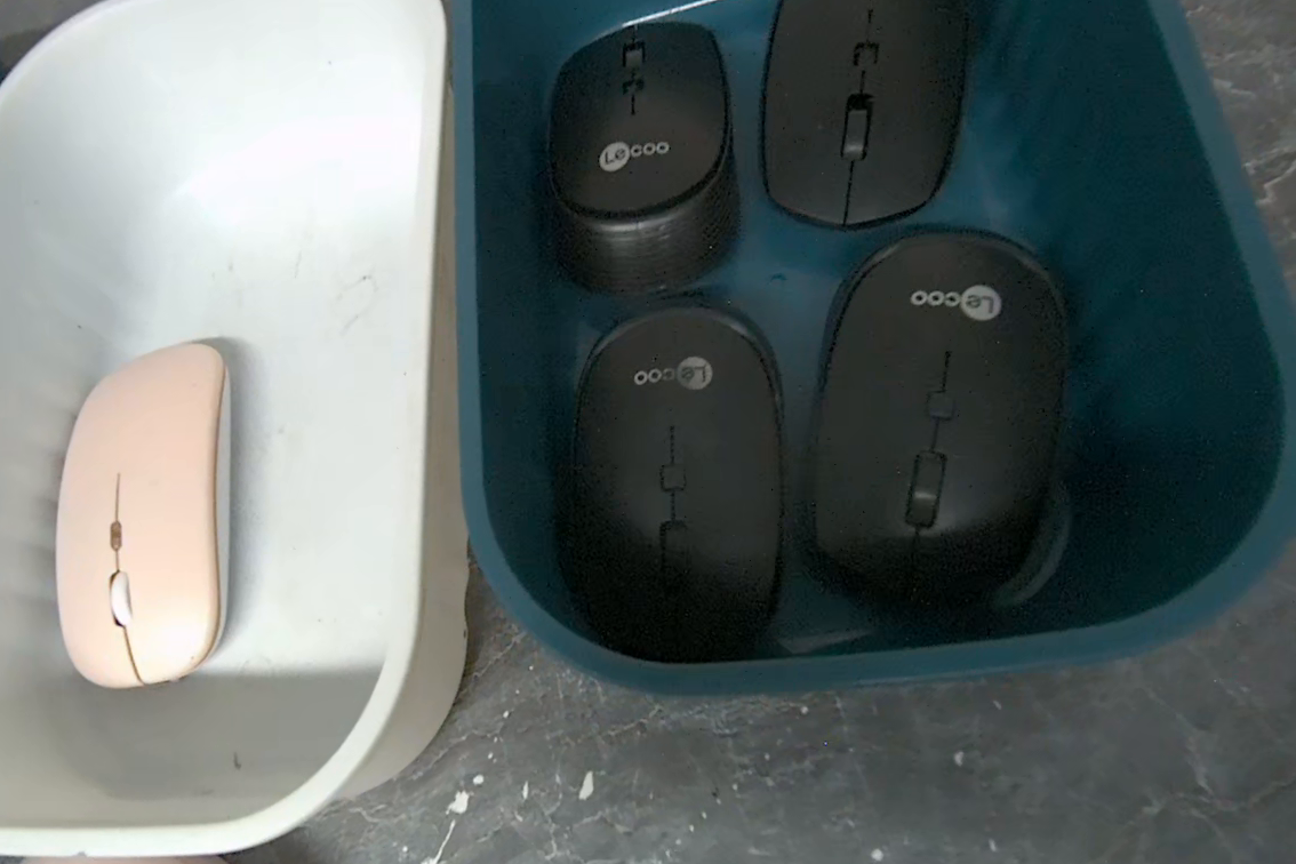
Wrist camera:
What's the overall length of the gripped black mouse seen at 942,396 (m)? Answer in JSON.

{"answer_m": 0.088}

checking depth order, the gripped black mouse seen at 942,396 or the white bin seen at 210,167 nearer the camera? Answer in JSON.

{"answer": "gripped black mouse"}

